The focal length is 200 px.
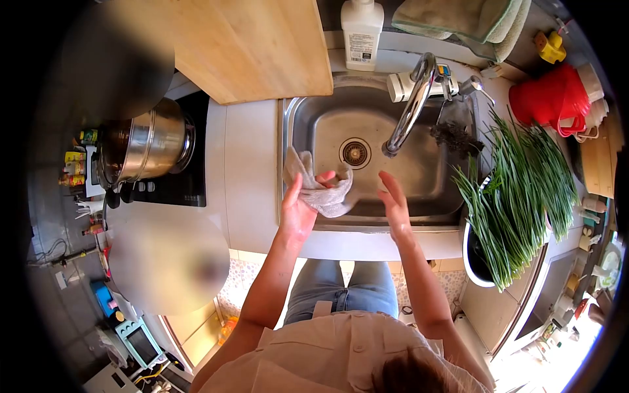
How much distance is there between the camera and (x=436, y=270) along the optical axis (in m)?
1.214

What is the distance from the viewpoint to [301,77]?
1.279ft

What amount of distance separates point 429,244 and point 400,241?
211 millimetres

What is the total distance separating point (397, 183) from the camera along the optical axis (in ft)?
1.282

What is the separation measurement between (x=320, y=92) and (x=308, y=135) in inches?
8.57

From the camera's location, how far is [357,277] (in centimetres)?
63.1

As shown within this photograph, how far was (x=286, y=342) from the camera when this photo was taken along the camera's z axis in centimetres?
18.4

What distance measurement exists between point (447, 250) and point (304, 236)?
42.6cm

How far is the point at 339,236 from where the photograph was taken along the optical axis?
6.125ft

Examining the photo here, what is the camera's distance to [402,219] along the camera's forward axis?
0.347 m

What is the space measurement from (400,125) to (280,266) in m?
0.290

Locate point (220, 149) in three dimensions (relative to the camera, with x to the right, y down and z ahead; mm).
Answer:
(-310, -142, 537)

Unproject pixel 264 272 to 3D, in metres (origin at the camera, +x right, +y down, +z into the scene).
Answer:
(-0.105, 0.136, 0.327)

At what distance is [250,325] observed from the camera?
10.72 inches

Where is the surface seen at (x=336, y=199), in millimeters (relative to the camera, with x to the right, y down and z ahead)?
(22, 5, 338)

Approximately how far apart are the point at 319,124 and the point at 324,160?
0.127 metres

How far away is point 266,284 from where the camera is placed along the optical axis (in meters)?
0.312
